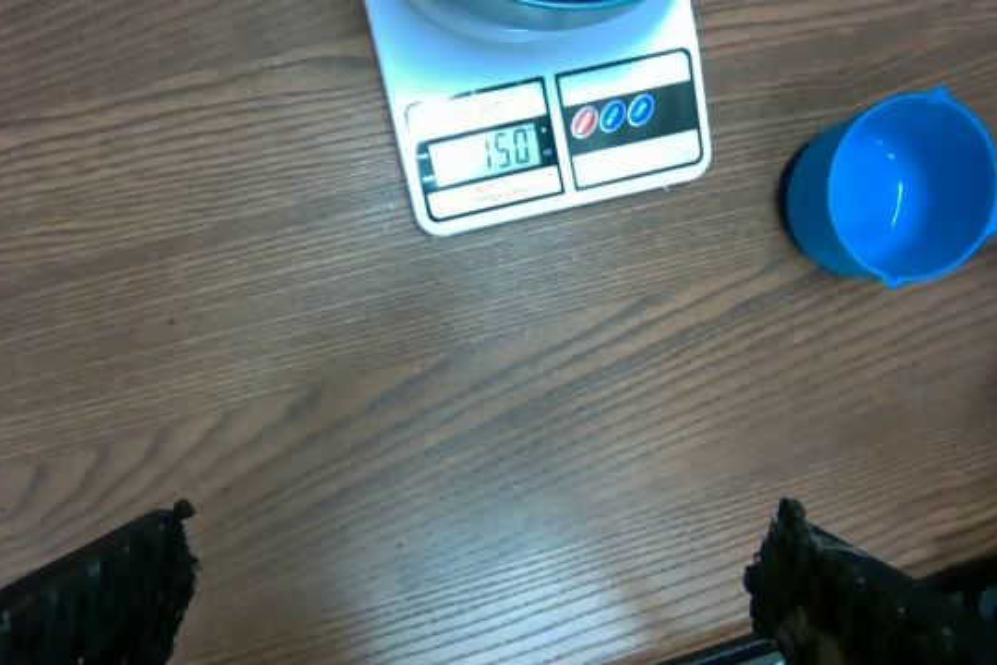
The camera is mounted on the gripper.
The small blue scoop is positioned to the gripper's right.
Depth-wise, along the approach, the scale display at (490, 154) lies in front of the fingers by twenty-three centimetres.
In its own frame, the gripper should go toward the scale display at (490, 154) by zero centimetres right and two centimetres up.
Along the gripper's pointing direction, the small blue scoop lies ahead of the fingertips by twenty-six centimetres.
